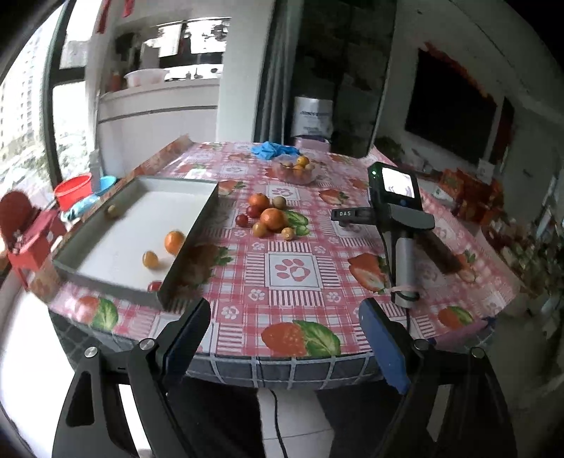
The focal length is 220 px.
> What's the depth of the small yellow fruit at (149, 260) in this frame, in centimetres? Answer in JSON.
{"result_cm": 24.6}
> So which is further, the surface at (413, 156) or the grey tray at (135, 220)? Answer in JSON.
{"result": "surface at (413, 156)"}
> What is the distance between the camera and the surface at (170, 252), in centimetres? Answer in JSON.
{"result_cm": 27.2}
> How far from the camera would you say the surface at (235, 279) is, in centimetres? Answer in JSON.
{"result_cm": 27.6}
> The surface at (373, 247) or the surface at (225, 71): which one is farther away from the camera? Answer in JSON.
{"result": "surface at (225, 71)"}
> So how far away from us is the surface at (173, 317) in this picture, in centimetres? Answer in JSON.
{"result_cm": 21.3}
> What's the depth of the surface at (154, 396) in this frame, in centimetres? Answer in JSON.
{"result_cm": 4.5}
